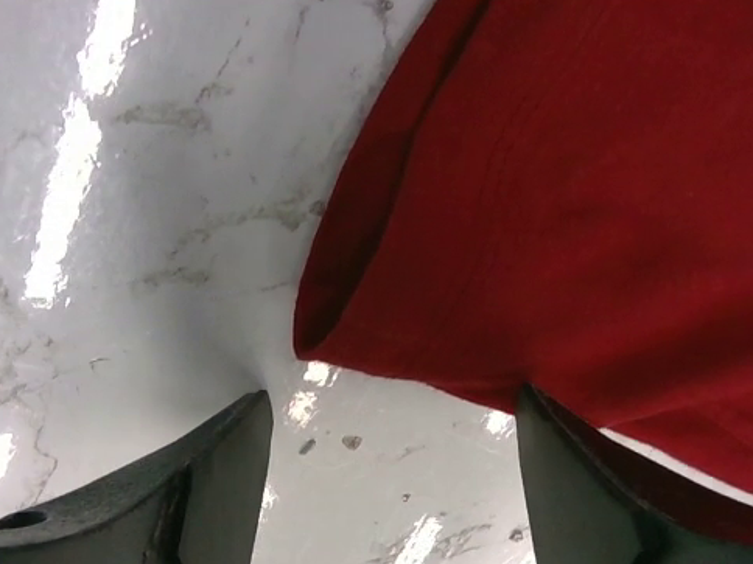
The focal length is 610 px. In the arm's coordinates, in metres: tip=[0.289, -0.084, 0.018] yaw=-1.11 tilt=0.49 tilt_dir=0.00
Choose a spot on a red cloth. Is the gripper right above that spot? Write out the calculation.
Red cloth: pixel (609, 199)
Where the gripper would land: (382, 387)
Error right in the image ≈ 0.053 m
Error up in the image ≈ 0.048 m
Image right, in the arm's axes = (cos(yaw), sin(yaw)) = (cos(-1.11), sin(-1.11)) = (0.445, -0.896)
Image up, in the arm's axes = (-sin(yaw), cos(yaw)) = (0.896, 0.445)
Move = error right × image right + error up × image up = 0.053 × (0.445, -0.896) + 0.048 × (0.896, 0.445) = (0.067, -0.026) m
New position = tip + move = (0.289, -0.084) + (0.067, -0.026) = (0.356, -0.110) m
Length of the move = √(0.067² + (-0.026)²) = 0.072 m
Lined up (within 0.02 m)? 0.072 ≥ 0.02, so no
